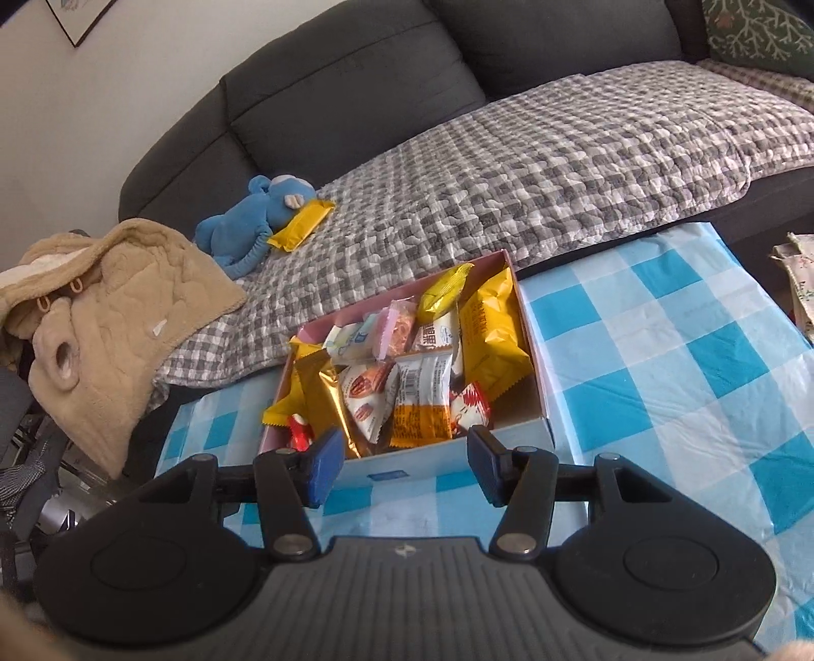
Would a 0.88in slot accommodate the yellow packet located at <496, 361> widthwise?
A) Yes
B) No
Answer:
B) No
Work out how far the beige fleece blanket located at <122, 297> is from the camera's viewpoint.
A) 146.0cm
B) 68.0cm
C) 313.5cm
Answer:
B) 68.0cm
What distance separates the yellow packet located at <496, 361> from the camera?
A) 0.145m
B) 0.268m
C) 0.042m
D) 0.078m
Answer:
B) 0.268m
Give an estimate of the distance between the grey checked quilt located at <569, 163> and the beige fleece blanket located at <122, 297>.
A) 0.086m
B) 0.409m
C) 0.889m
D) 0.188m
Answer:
C) 0.889m
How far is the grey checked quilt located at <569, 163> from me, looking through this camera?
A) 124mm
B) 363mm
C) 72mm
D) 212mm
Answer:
B) 363mm
